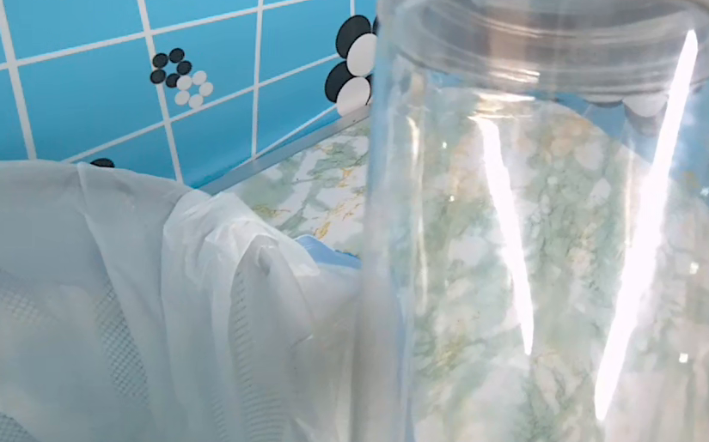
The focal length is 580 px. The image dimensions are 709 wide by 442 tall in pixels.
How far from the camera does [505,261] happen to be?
60 mm

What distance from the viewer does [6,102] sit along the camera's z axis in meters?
0.526

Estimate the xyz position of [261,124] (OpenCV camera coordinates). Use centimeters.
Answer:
(-10.0, -11.0, 71.3)

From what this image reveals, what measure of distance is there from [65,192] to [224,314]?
0.085m

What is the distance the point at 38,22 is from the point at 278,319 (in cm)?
37.5

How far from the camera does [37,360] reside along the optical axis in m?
0.344

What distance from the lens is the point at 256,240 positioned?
25.5 cm

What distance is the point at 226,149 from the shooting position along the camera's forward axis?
70.0cm

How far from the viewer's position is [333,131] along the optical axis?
0.731 metres

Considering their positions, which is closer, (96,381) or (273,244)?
(273,244)

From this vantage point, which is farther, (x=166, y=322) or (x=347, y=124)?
(x=347, y=124)

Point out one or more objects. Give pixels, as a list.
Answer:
- tall clear jar [551, 251]

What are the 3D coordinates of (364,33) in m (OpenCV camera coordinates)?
(0.017, -0.228, 0.736)

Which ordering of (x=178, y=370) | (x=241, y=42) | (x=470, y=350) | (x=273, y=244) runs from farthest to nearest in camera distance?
(x=241, y=42) > (x=178, y=370) > (x=273, y=244) > (x=470, y=350)

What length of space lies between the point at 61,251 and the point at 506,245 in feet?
0.921

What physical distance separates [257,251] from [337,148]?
1.528 ft

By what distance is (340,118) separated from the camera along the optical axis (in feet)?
2.605

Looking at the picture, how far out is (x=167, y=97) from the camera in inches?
24.09
